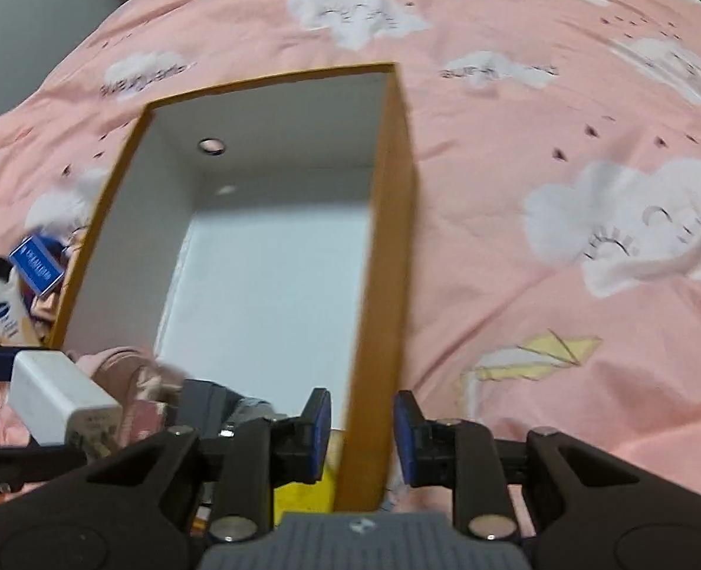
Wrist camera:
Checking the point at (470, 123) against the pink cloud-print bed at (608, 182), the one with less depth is the pink cloud-print bed at (608, 182).
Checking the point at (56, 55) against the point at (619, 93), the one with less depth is the point at (619, 93).
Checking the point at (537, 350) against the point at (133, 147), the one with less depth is the point at (537, 350).
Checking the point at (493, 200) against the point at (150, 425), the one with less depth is the point at (150, 425).
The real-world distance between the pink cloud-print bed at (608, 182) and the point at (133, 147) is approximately 40 cm.
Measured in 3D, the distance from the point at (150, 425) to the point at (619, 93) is 65 cm.
